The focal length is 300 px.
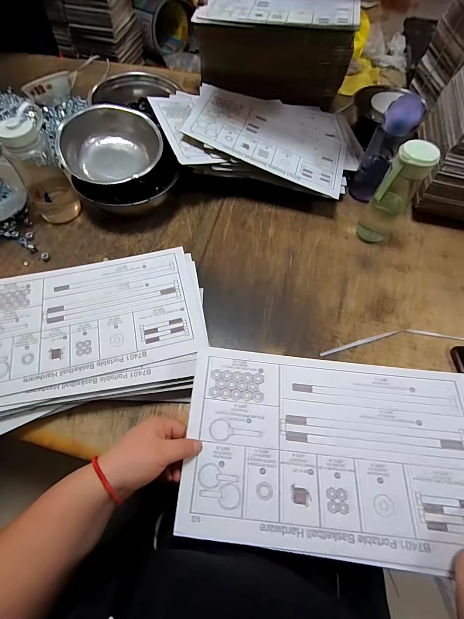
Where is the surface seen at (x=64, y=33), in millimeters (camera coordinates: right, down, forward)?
(-1083, -1774, 1892)

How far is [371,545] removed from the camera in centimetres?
33.6

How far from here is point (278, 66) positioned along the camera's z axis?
82.5cm

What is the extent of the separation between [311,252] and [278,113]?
1.374ft

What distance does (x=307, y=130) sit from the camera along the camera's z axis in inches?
31.20

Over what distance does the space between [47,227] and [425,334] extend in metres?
0.839

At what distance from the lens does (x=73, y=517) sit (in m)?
0.300

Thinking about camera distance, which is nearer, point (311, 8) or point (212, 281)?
point (212, 281)

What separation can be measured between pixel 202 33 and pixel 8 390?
0.913m

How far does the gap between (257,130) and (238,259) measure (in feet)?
1.109

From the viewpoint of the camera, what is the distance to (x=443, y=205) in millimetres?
711

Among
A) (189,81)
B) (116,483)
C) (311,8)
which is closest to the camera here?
(116,483)

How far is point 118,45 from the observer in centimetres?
192.2

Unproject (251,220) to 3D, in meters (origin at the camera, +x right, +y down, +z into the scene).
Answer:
(0.045, -0.210, 0.711)

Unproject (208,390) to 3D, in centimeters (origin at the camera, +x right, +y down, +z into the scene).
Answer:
(-3.3, 11.0, 40.4)

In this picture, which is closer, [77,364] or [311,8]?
[77,364]

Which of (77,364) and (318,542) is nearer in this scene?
(318,542)

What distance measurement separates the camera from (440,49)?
0.936m

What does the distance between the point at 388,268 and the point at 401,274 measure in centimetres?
2.8

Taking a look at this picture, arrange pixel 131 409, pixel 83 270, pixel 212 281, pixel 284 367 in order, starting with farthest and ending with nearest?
1. pixel 212 281
2. pixel 83 270
3. pixel 131 409
4. pixel 284 367

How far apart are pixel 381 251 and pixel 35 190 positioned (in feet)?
2.509

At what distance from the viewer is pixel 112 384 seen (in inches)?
17.73

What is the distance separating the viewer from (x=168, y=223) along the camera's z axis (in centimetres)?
69.9
